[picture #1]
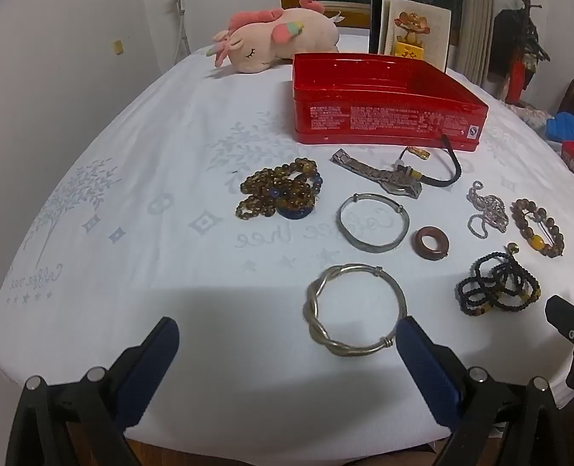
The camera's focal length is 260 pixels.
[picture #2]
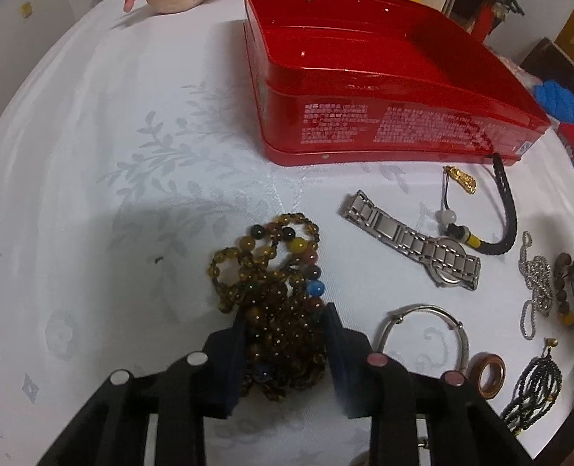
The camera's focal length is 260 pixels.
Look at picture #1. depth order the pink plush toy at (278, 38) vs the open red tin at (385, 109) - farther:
pink plush toy
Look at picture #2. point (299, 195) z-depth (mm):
146
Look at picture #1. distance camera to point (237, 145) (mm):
306
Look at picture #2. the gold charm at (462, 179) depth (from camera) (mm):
163
